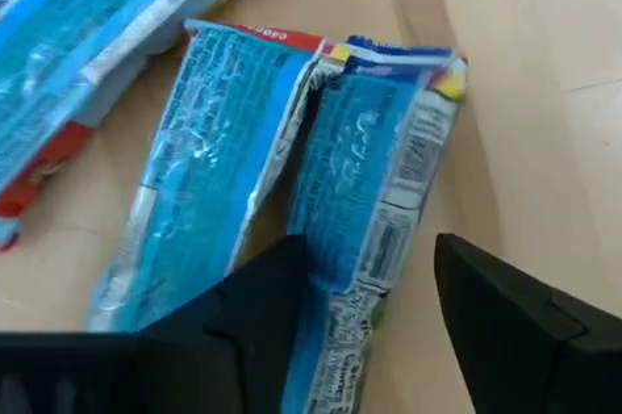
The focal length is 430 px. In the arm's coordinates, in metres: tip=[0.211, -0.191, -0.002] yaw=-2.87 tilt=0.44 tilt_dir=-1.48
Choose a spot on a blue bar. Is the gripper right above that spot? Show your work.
Blue bar: at (376, 191)
Where the gripper would land: (371, 256)
Gap right in the image ≈ -0.001 m
Gap up in the image ≈ 0.016 m
Image right, in the arm's axes = (cos(yaw), sin(yaw)) = (cos(-2.87), sin(-2.87)) = (-0.963, -0.268)
Image up, in the arm's axes = (-sin(yaw), cos(yaw)) = (0.268, -0.963)
Move = gap right × image right + gap up × image up = -0.001 × (-0.963, -0.268) + 0.016 × (0.268, -0.963) = (0.005, -0.015) m
New position = tip + move = (0.211, -0.191) + (0.005, -0.015) = (0.216, -0.206) m
Distance to move = √(0.005² + (-0.015)²) = 0.016 m
Lined up (within 0.02 m)? 0.016 < 0.02, so yes
